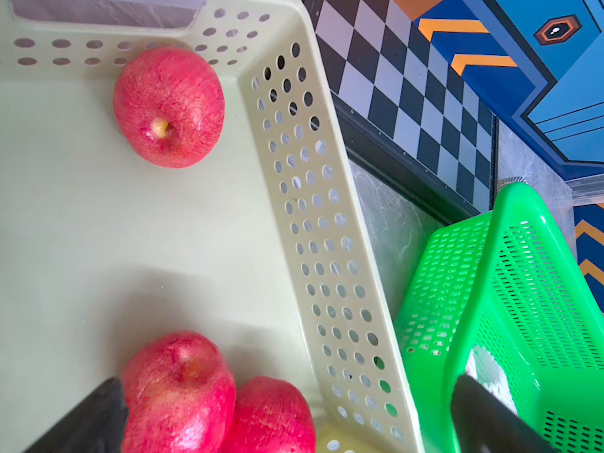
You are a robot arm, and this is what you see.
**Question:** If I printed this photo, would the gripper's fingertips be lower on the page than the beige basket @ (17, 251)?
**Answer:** Yes.

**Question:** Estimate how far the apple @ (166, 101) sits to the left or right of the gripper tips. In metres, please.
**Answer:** Left 0.064 m.

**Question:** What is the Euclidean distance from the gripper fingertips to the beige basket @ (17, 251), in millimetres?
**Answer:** 161 mm.

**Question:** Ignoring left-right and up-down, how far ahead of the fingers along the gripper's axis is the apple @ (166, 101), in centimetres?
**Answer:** 11.5 cm.

